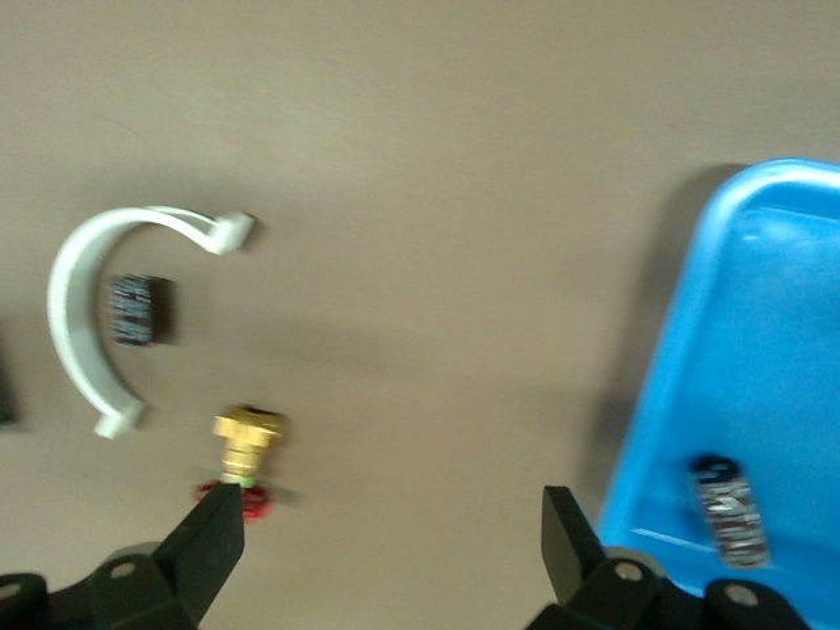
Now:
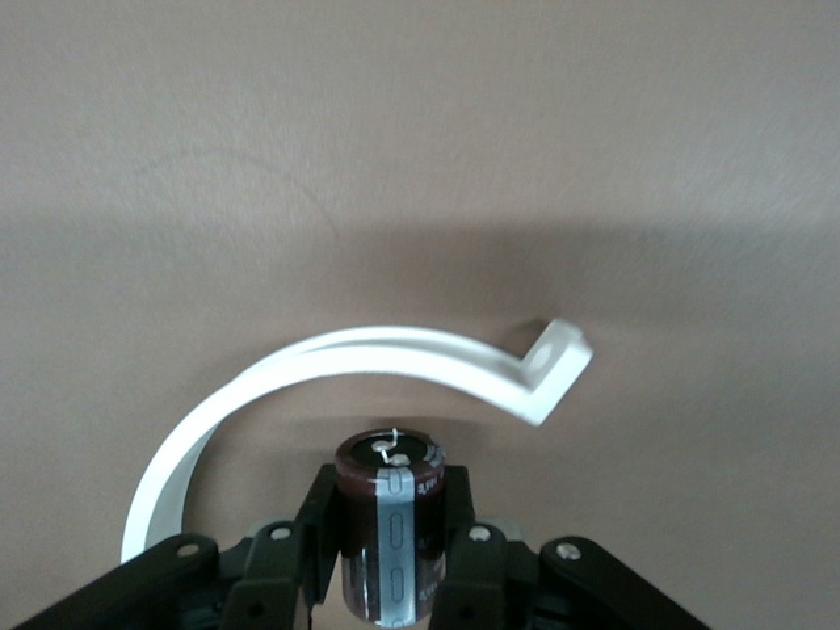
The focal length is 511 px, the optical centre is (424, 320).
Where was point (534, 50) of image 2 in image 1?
[235, 83]
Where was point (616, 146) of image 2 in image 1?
[271, 131]
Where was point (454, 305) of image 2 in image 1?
[202, 200]
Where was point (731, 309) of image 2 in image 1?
[326, 217]
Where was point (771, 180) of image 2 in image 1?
[341, 155]
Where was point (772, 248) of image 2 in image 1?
[344, 189]
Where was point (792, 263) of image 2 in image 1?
[353, 197]
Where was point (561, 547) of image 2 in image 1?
on the gripper
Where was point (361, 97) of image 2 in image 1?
[164, 98]
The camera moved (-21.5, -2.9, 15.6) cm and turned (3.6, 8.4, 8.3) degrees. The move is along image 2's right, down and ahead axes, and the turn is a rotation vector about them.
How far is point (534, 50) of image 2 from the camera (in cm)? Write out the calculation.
Same point in image 1: (235, 83)
Lens distortion: small
With the camera's turn undone = (235, 83) rotated by (-3.6, -8.4, -8.3) degrees = (118, 142)
Shift in x = 118 − 534 = -416 px
Pixels from centre = 118 − 424 = -306 px
Depth = (focal length × move right − pixels from centre × move ahead) / shift = (511 × (-21.5) − (-306) × 15.6) / (-416) = (-10986.5 − (-4773.6)) / (-416) = -6212.9 / (-416) = 14.9 cm
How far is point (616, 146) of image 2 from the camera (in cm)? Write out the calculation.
Same point in image 1: (271, 131)
Lens distortion: small
With the camera's turn undone = (271, 131) rotated by (-3.6, -8.4, -8.3) degrees = (164, 187)
Shift in x = 164 − 616 = -452 px
Pixels from centre = 164 − 424 = -260 px
Depth = (focal length × move right − pixels from centre × move ahead) / shift = (511 × (-21.5) − (-260) × 15.6) / (-452) = (-10986.5 − (-4056)) / (-452) = -6930.5 / (-452) = 15.3 cm
